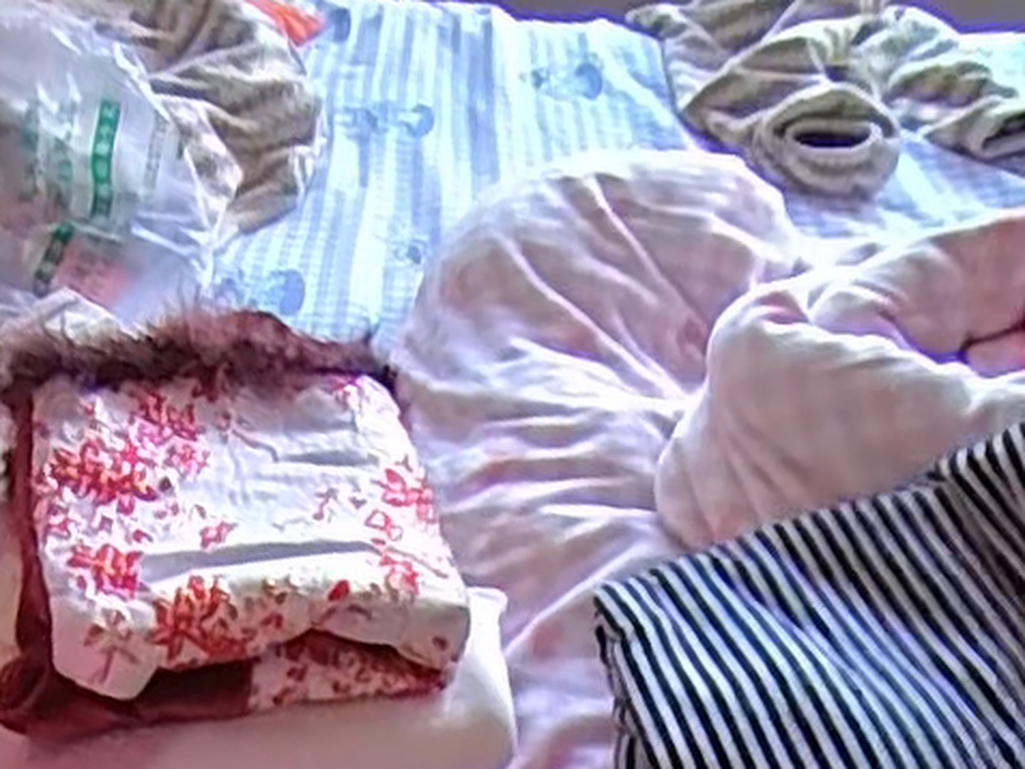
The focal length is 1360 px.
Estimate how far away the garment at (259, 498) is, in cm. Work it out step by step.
Edge pixels: (17, 600), (468, 600)
Actual size: about 20.3 cm
Apparent size = 468 - 17 = 451 px
Depth = focal length * actual size / apparent size = 1360 * 20.3 / 451 = 61.2 cm
